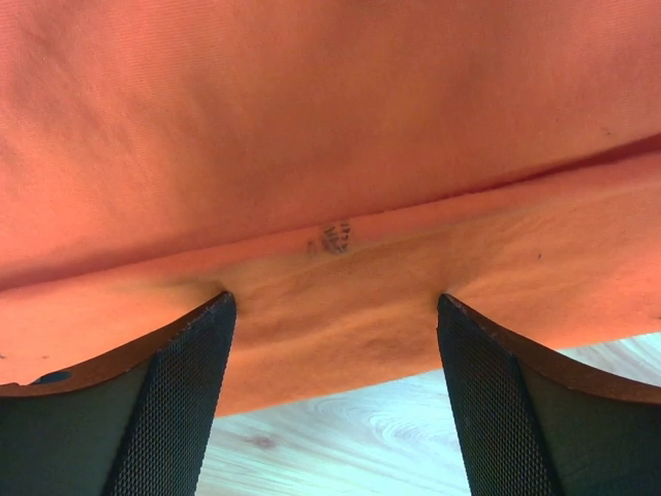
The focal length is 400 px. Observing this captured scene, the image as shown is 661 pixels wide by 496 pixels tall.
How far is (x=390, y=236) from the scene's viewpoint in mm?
131

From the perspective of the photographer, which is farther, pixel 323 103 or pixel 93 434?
pixel 323 103

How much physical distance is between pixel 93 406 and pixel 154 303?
0.083 metres

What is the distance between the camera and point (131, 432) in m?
0.075

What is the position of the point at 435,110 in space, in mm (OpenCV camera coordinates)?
(27, -39, 110)

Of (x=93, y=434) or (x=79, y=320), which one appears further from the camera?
(x=79, y=320)

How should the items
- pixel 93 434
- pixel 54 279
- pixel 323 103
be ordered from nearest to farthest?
pixel 93 434 → pixel 323 103 → pixel 54 279

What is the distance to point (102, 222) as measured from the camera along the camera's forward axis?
5.00 inches

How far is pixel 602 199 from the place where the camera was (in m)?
0.127

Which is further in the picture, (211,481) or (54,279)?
(211,481)

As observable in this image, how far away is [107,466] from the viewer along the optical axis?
0.224 ft

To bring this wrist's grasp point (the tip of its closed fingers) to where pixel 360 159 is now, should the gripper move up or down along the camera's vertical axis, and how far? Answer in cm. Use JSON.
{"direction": "up", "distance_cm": 4.7}

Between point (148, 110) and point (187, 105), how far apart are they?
0.011 m

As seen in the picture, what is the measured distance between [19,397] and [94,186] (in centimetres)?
8.6

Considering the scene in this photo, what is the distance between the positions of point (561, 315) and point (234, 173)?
136 mm

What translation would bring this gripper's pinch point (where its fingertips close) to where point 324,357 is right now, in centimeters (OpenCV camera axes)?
(-0.4, 2.4, 2.0)

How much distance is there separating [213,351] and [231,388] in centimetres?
5.9

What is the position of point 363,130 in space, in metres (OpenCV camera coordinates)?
(0.007, -0.034, 0.113)

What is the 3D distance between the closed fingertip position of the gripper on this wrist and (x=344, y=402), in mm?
71

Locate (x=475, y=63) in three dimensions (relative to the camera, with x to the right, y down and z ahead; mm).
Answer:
(36, -48, 103)

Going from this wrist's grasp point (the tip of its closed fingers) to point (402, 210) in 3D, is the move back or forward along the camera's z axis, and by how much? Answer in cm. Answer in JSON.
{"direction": "back", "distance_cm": 2.1}

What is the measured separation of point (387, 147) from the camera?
11.6 cm

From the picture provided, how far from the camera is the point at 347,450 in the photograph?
8.90 inches

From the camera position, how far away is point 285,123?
0.110 m

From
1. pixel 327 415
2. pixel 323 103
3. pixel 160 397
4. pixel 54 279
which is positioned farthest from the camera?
pixel 327 415

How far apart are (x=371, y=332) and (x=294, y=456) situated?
0.114 metres

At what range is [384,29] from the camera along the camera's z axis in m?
0.097
